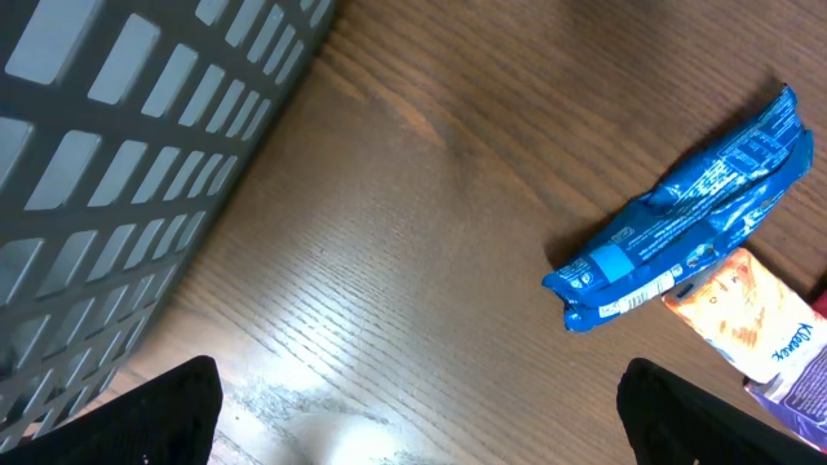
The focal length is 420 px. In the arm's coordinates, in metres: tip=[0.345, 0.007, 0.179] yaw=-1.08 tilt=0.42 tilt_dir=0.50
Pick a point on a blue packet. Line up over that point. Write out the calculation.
Blue packet: at (690, 220)
Spot straight below the gripper: (415, 271)
Gap right in the picture ≈ 0.168 m
Gap up in the picture ≈ 0.037 m
Picture right, in the arm's axes = (cos(yaw), sin(yaw)) = (cos(-1.08), sin(-1.08)) = (0.471, -0.882)
Picture up, in the arm's axes = (-sin(yaw), cos(yaw)) = (0.882, 0.471)
Move = gap right · picture right + gap up · picture up = 0.168 · (0.471, -0.882) + 0.037 · (0.882, 0.471) = (0.112, -0.131) m
New position = tip + move = (0.345, 0.007) + (0.112, -0.131) = (0.457, -0.124) m
Distance to move = √(0.112² + (-0.131)²) = 0.172 m
Lined up before the move (within 0.02 m)? 0.172 ≥ 0.02, so no
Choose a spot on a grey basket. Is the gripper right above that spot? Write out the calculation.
Grey basket: at (147, 83)
Spot straight below the gripper: (415, 271)
Gap right in the picture ≈ -0.086 m
Gap up in the picture ≈ 0.080 m
Picture right, in the arm's axes = (cos(yaw), sin(yaw)) = (cos(-1.08), sin(-1.08)) = (0.471, -0.882)
Picture up, in the arm's axes = (-sin(yaw), cos(yaw)) = (0.882, 0.471)
Move = gap right · picture right + gap up · picture up = -0.086 · (0.471, -0.882) + 0.080 · (0.882, 0.471) = (0.030, 0.114) m
New position = tip + move = (0.345, 0.007) + (0.030, 0.114) = (0.375, 0.121) m
Distance to move = √(0.030² + 0.114²) = 0.118 m
Lined up (within 0.02 m)? 0.118 ≥ 0.02, so no
